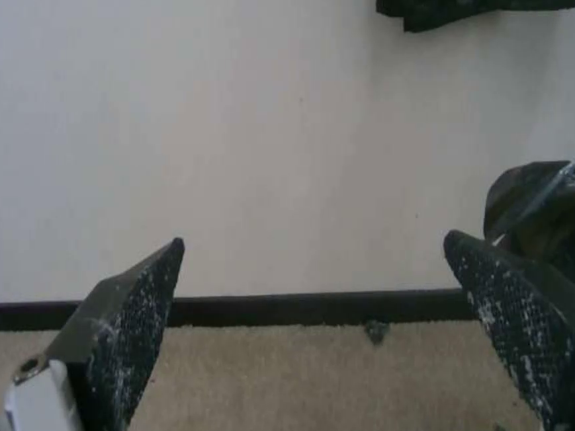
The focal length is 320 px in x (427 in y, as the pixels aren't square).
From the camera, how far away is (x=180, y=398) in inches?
21.33

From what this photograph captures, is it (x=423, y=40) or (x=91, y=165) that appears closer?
(x=423, y=40)

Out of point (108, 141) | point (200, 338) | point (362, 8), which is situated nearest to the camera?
point (362, 8)

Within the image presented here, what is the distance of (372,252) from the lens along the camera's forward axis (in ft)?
1.95

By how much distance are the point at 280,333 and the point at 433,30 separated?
467 millimetres

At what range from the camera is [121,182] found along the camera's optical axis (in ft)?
1.83

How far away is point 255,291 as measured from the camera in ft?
2.07

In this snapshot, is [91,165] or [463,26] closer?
[463,26]

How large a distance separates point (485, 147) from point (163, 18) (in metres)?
0.52

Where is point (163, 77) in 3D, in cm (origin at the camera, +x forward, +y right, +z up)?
(49.2, -18.9, 15.8)

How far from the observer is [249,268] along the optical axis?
0.61 meters

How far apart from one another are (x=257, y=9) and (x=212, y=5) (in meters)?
0.06

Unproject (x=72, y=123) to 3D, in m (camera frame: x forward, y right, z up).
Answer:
(0.519, -0.349, 0.111)

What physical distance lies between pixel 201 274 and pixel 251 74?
0.986ft

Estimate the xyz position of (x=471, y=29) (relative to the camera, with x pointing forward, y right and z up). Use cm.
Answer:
(45.8, 26.3, 20.0)

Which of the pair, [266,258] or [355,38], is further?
[266,258]

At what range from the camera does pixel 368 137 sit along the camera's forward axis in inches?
20.41

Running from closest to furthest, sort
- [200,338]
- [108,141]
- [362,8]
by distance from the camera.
1. [362,8]
2. [108,141]
3. [200,338]

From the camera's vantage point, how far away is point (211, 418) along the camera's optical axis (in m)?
0.51

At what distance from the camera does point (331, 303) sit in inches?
24.64

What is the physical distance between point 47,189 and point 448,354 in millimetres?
746

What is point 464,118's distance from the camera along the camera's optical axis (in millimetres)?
502

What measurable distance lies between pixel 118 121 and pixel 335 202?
0.37 meters
